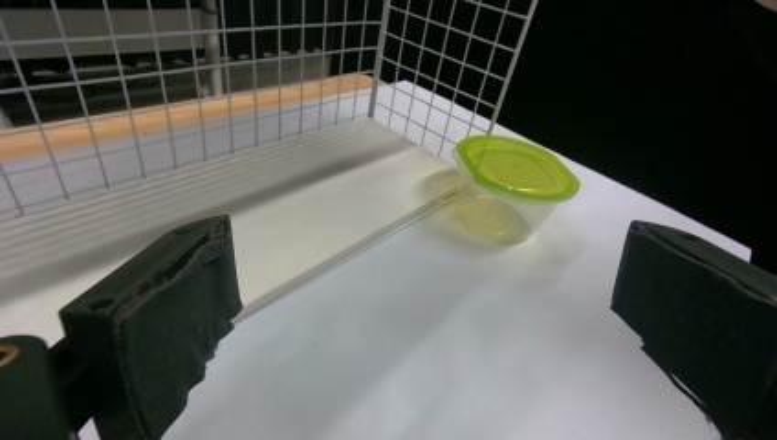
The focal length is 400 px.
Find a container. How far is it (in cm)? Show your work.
Location: (515, 180)
Edges: (459, 189), (578, 189)
Size in pixels = 578 - 459 = 119 px
Physical size ≈ 9.6 cm
Depth = focal length · physical size / size in pixels = 400 · 9.6 / 119 = 32.3 cm
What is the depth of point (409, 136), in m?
0.457
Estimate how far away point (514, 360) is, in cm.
25.5
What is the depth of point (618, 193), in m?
0.458
